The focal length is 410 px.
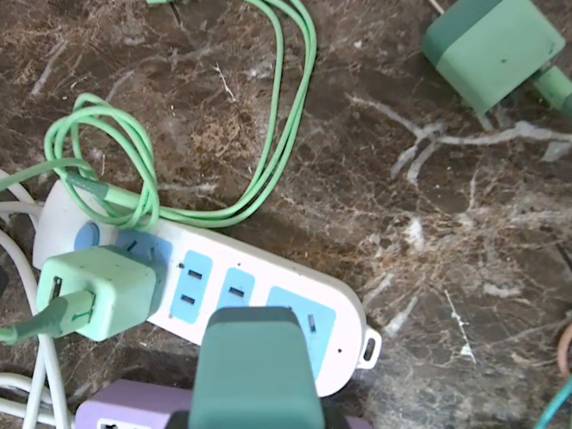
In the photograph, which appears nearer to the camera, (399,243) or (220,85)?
(399,243)

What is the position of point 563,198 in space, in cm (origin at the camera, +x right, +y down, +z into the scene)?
(13.1, -0.8, 20.6)

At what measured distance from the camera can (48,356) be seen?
0.239 m

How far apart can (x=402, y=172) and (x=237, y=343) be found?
15.1 cm

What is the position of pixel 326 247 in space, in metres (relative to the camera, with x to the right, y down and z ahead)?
(0.021, 0.016, 0.228)

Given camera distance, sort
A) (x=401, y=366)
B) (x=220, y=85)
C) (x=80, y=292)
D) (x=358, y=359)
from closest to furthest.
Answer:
(x=80, y=292) < (x=358, y=359) < (x=401, y=366) < (x=220, y=85)

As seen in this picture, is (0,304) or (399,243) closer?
(399,243)

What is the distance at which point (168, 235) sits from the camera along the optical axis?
0.711ft

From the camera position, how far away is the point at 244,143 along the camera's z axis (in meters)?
0.239

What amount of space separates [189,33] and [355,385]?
21.2cm

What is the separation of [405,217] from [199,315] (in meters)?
0.116

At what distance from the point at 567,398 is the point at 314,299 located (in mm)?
116

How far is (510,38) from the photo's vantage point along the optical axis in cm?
18.7

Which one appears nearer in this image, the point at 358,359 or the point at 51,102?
the point at 358,359

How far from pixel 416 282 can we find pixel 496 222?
0.155 feet

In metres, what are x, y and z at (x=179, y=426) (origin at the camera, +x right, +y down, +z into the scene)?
(-0.022, 0.040, 0.084)

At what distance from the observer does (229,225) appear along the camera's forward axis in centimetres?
23.8

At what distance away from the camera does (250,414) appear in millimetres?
76

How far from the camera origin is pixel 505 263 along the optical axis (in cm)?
21.1

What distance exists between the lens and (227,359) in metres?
0.091

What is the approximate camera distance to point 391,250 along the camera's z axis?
0.725ft

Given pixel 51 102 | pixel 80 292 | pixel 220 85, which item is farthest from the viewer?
pixel 51 102

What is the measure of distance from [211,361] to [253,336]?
1.4 cm
